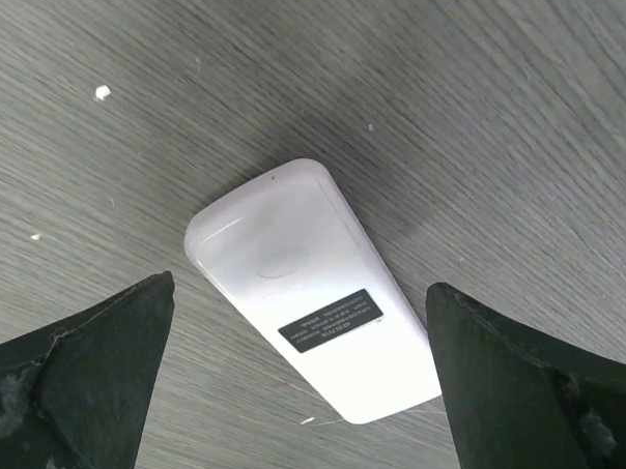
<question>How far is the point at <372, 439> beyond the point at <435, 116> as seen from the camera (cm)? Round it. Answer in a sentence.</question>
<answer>I'd say 11cm.</answer>
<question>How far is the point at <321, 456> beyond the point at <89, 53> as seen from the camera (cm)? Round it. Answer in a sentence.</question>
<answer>I'd say 14cm.</answer>
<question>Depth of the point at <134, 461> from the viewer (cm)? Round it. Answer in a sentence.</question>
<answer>I'd estimate 12cm.</answer>
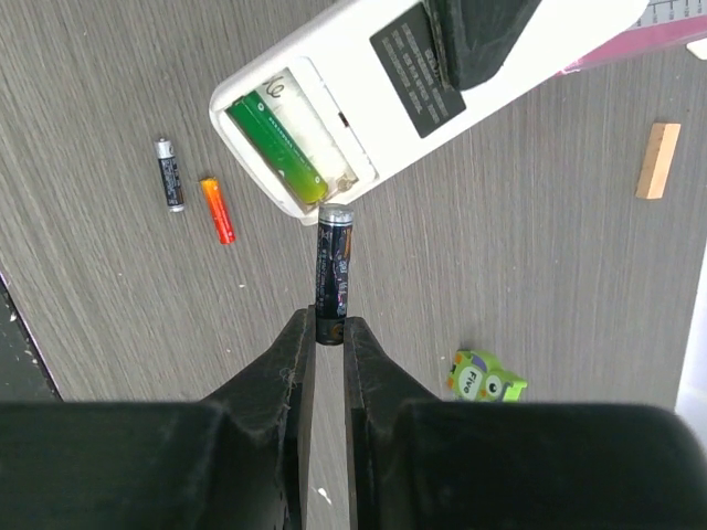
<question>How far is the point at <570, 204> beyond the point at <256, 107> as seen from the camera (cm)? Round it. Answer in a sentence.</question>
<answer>I'd say 33cm.</answer>
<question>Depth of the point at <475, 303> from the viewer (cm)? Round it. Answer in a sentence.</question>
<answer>I'd estimate 44cm.</answer>
